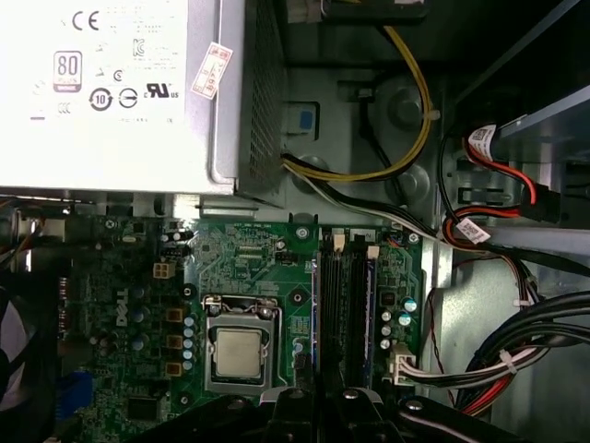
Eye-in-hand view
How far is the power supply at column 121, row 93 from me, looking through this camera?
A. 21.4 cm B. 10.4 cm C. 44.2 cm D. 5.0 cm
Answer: B
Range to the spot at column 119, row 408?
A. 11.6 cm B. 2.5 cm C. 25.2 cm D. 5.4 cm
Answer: C
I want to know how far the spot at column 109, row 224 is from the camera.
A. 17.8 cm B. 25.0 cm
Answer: B
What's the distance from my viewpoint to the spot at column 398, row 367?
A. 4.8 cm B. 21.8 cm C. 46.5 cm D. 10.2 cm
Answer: B
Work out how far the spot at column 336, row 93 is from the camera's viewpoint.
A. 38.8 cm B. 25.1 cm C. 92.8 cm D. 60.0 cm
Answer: B
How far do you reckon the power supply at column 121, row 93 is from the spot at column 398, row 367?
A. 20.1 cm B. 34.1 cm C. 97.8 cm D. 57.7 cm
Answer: A
